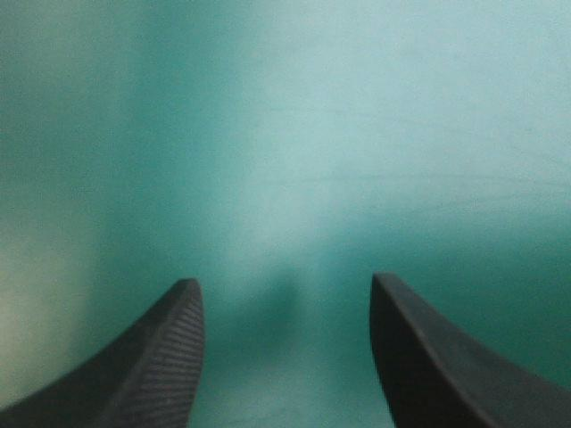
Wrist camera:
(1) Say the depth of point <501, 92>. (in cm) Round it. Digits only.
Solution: 23
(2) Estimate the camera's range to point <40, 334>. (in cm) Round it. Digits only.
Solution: 17
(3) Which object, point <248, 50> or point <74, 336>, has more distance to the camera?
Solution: point <248, 50>
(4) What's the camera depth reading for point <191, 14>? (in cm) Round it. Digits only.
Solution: 21
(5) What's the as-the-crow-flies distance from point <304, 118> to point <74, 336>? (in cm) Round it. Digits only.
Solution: 13
